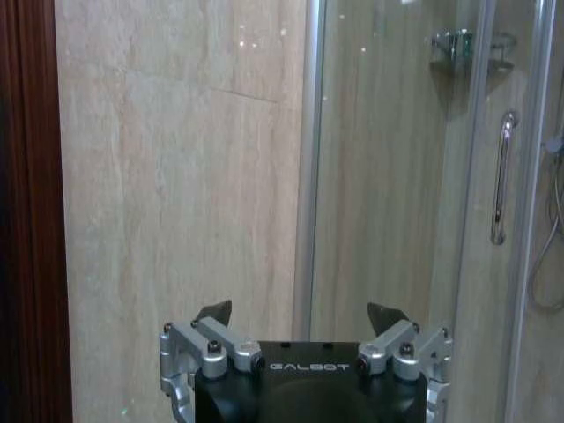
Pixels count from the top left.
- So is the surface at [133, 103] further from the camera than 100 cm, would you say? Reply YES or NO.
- NO
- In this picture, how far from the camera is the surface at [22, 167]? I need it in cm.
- 41.5 cm
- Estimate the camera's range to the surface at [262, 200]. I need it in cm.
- 67.1 cm
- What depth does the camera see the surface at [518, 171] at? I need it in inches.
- 19.1 in
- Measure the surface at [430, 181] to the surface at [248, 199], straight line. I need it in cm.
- 38.9 cm
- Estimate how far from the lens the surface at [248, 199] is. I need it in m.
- 0.652 m
